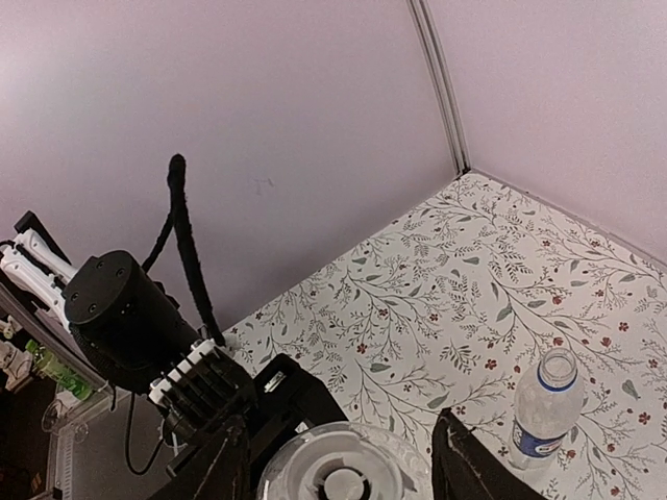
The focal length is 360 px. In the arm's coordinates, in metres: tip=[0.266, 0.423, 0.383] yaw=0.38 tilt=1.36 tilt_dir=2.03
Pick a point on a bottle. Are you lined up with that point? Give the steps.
Bottle: at (549, 395)
Going straight down, the gripper lands: below the image
Error right in the image ≈ 0.098 m
Error up in the image ≈ 0.054 m
Image right, in the arm's axes = (cos(yaw), sin(yaw)) = (cos(0.38), sin(0.38)) = (0.929, 0.371)
Image up, in the arm's axes = (-sin(yaw), cos(yaw)) = (-0.371, 0.929)
Move = error right × image right + error up × image up = 0.098 × (0.929, 0.371) + 0.054 × (-0.371, 0.929) = (0.071, 0.087) m
New position = tip + move = (0.266, 0.423) + (0.071, 0.087) = (0.337, 0.510) m
Distance to move = √(0.071² + 0.087²) = 0.112 m
Lined up (within 0.02 m)? 0.112 ≥ 0.02, so no
